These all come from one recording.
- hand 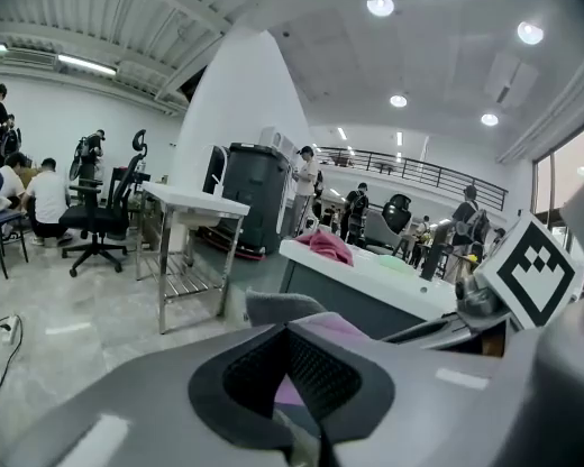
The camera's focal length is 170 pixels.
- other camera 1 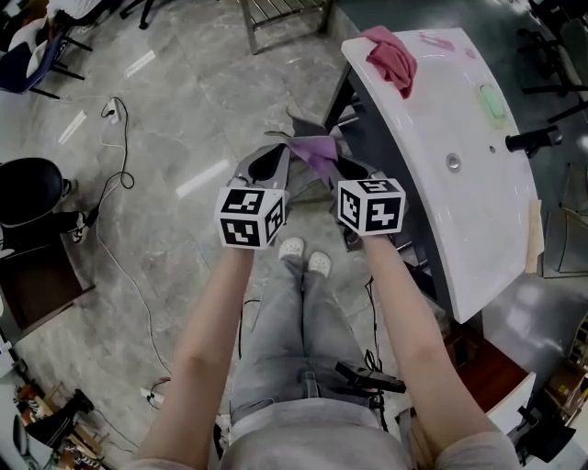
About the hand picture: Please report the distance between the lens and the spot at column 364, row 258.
Around 51 cm.
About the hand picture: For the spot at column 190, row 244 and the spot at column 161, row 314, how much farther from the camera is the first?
Around 29 cm.
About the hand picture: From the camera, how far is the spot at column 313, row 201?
Around 287 cm.
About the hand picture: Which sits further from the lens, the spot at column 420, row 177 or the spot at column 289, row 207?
The spot at column 420, row 177.
